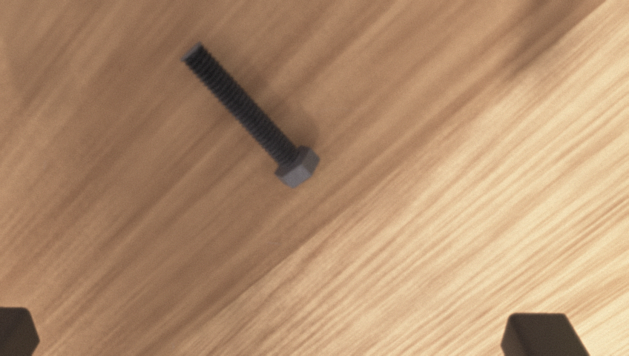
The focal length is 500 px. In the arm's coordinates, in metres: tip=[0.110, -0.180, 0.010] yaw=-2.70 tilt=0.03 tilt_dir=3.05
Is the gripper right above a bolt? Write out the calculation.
Bolt: pixel (252, 118)
Spot straight below the gripper: (277, 223)
Error right in the image ≈ -0.005 m
Error up in the image ≈ 0.032 m
Image right, in the arm's axes = (cos(yaw), sin(yaw)) = (cos(-2.70), sin(-2.70)) = (-0.904, -0.427)
Image up, in the arm's axes = (-sin(yaw), cos(yaw)) = (0.427, -0.904)
Move = error right × image right + error up × image up = -0.005 × (-0.904, -0.427) + 0.032 × (0.427, -0.904) = (0.018, -0.027) m
New position = tip + move = (0.110, -0.180) + (0.018, -0.027) = (0.128, -0.207) m
Distance to move = √(0.018² + (-0.027)²) = 0.032 m
Lined up (within 0.02 m)? 0.032 ≥ 0.02, so no
